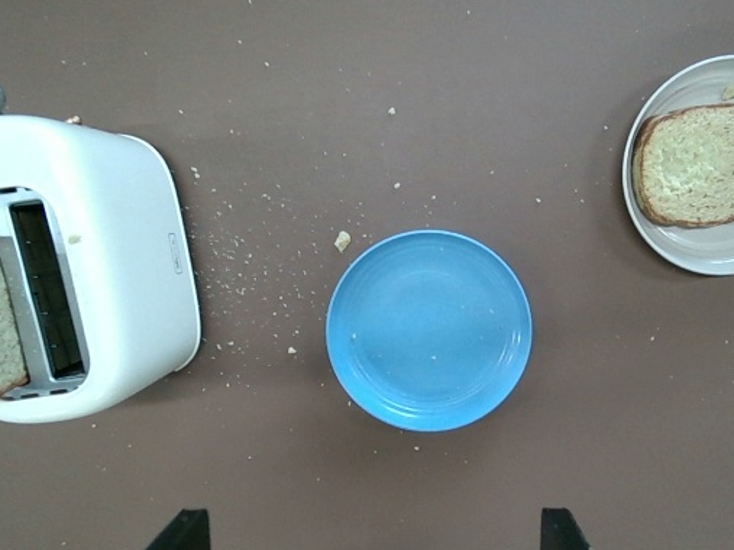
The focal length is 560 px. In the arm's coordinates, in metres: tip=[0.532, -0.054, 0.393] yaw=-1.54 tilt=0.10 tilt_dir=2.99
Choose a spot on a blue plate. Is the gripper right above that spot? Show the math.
Blue plate: at (429, 313)
Going straight down, the gripper lands at: (410, 295)
Gap right in the image: about 0.018 m
Gap up in the image: about -0.018 m
Image right, in the arm's axes = (cos(yaw), sin(yaw)) = (cos(-1.54), sin(-1.54)) = (0.031, -1.000)
Image up, in the arm's axes = (-sin(yaw), cos(yaw)) = (1.000, 0.031)
Move = gap right * image right + gap up * image up = 0.018 * (0.031, -1.000) + (-0.018) * (1.000, 0.031) = (-0.017, -0.019) m
Target = tip + move = (0.532, -0.054) + (-0.017, -0.019) = (0.515, -0.073) m
Length of the move = sqrt((-0.017)^2 + (-0.019)^2) = 0.025 m
Lined up (within 0.02 m)? 0.025 >= 0.02, so no
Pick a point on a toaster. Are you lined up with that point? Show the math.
Toaster: at (78, 204)
Going straight down, the gripper lands at: (410, 295)
Gap right in the image: about -0.225 m
Gap up in the image: about 0.093 m
Image right, in the arm's axes = (cos(yaw), sin(yaw)) = (cos(-1.54), sin(-1.54)) = (0.031, -1.000)
Image up, in the arm's axes = (-sin(yaw), cos(yaw)) = (1.000, 0.031)
Move = gap right * image right + gap up * image up = -0.225 * (0.031, -1.000) + 0.093 * (1.000, 0.031) = (0.086, 0.228) m
Target = tip + move = (0.532, -0.054) + (0.086, 0.228) = (0.618, 0.174) m
Length of the move = sqrt(0.086^2 + 0.228^2) = 0.244 m
Lined up (within 0.02 m)? 0.244 >= 0.02, so no
